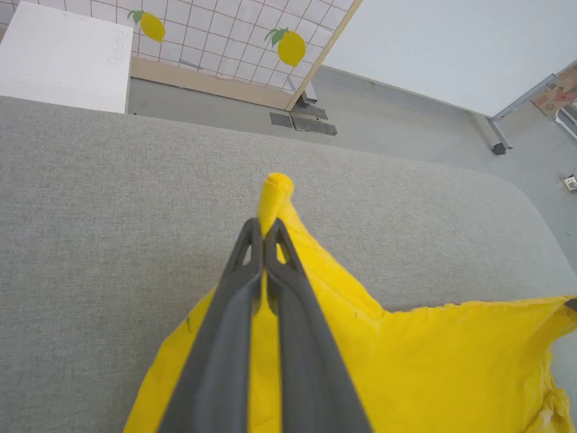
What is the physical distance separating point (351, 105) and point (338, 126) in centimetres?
16.7

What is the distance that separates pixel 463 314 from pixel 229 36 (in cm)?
72.0

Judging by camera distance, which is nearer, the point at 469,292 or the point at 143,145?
the point at 143,145

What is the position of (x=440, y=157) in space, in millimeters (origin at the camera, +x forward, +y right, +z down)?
(1292, 633, -250)

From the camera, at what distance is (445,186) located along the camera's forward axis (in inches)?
18.76

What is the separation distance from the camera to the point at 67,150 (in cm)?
21.4

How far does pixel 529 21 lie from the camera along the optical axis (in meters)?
1.067

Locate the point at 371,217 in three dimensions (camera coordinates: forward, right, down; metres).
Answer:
(0.344, 0.092, 0.000)

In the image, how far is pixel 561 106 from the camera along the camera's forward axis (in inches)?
91.69

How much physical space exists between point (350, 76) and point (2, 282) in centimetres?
133.1

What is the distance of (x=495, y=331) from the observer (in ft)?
1.055

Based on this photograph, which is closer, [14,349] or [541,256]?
[14,349]

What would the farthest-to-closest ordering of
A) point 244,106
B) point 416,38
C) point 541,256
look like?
point 416,38 > point 244,106 > point 541,256

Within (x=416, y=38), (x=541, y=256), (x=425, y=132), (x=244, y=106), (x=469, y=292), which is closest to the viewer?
(x=469, y=292)

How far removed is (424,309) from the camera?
29.8 centimetres

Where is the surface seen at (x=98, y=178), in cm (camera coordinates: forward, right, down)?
(21.5, -15.0, -3.0)

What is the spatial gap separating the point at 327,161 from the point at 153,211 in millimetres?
223

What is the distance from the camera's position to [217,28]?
65.4 centimetres

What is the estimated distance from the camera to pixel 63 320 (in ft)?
0.537

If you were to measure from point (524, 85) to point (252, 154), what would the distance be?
1.646m

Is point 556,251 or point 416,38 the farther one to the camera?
point 416,38

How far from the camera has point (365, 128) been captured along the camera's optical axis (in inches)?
43.59

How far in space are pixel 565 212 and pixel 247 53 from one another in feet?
6.037
